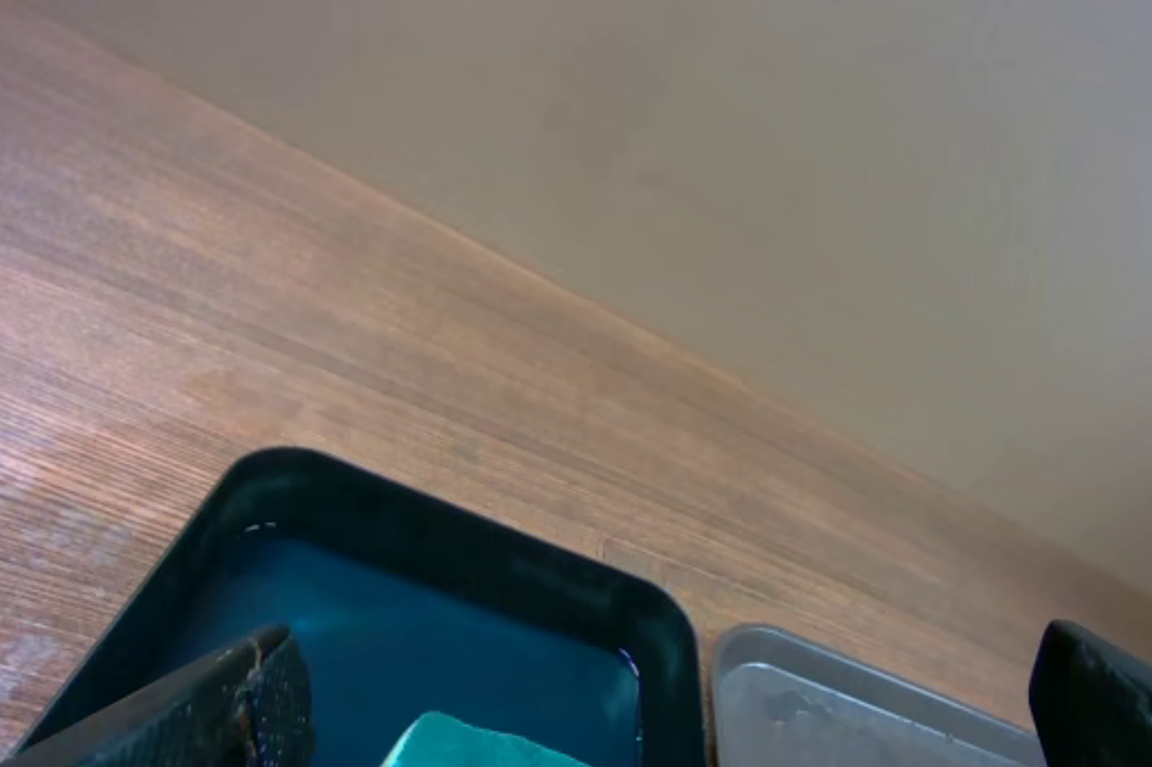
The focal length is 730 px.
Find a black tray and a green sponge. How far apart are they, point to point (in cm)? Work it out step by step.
Black tray: at (453, 617), depth ≈ 29.3 cm
Green sponge: at (453, 765), depth ≈ 21.3 cm
Difference in the image plane ≈ 3.1 cm
Depth difference = 29.3 - 21.3 = 8.0 cm
Straight-line distance = √(difference in the image plane² + depth difference²) = √(3.1² + 8.0²) = 8.6 cm
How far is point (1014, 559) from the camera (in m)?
0.673
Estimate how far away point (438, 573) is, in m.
0.295
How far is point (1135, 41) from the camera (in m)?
0.512
